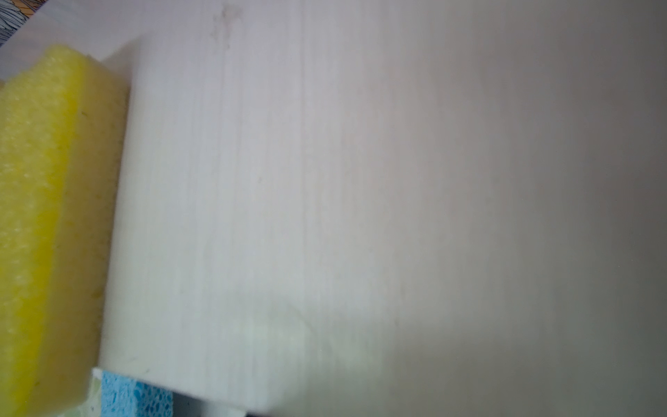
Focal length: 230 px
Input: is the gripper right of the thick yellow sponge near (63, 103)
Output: yes
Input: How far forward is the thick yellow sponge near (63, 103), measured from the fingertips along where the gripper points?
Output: 37 mm
